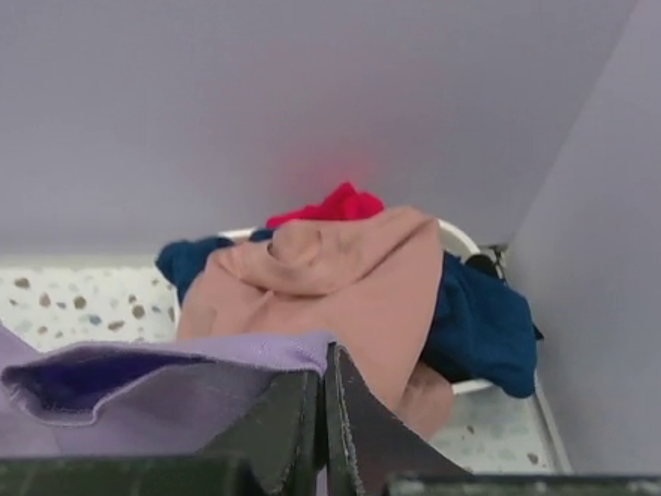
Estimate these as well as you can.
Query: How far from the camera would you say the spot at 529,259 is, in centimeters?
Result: About 79.9 cm.
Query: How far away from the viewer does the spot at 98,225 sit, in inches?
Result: Estimated at 28.6 in.
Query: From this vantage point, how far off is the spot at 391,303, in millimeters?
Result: Somewhere near 550 mm.
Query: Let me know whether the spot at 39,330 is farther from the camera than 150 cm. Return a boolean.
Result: false
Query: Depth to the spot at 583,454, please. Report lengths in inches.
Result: About 26.1 in from the camera.
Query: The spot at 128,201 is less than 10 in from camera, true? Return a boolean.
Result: false
